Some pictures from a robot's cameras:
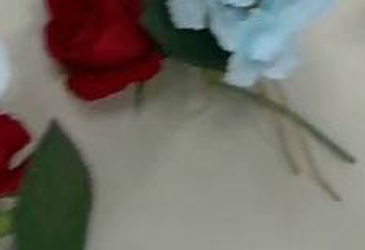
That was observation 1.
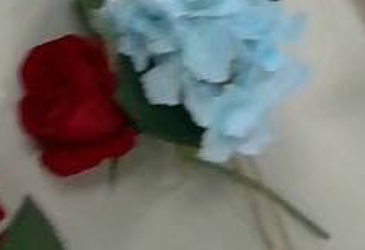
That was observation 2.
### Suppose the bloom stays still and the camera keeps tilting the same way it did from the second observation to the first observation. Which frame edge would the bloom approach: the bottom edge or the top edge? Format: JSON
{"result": "the top edge"}

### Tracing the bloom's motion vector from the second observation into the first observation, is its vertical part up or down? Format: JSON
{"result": "up"}

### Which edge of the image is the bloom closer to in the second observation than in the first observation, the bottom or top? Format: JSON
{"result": "bottom"}

